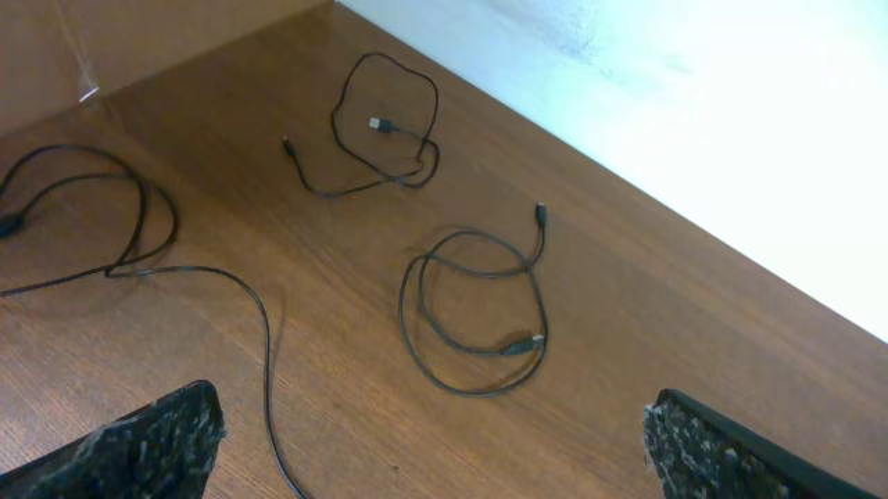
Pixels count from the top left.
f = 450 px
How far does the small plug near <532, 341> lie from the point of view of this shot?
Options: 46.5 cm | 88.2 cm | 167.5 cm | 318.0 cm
46.5 cm
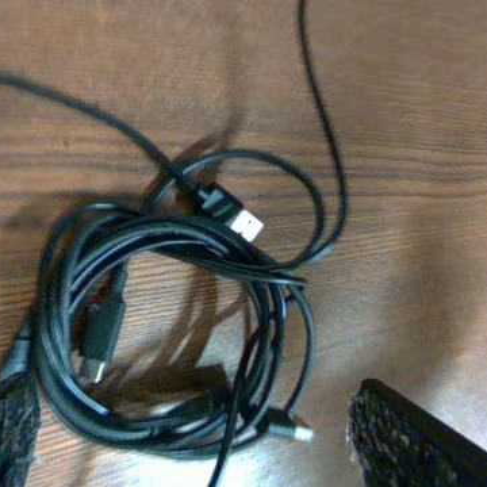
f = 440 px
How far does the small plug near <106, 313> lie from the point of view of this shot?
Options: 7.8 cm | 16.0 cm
16.0 cm
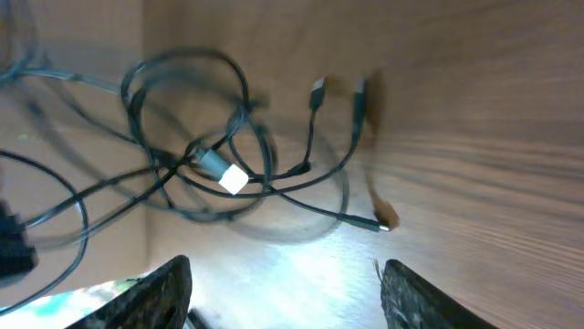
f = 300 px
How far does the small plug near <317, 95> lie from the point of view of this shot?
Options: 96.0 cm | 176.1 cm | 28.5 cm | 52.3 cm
28.5 cm
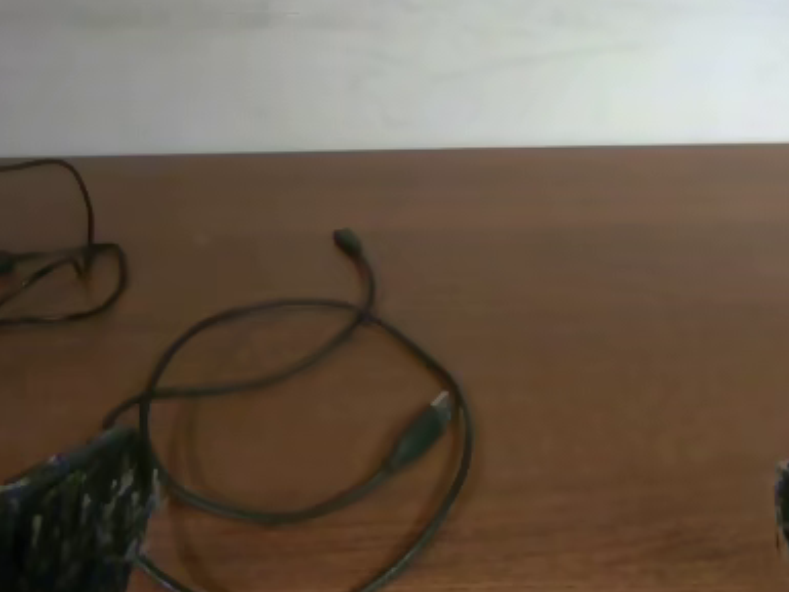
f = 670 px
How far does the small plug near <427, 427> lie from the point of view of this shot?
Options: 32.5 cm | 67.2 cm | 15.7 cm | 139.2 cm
32.5 cm
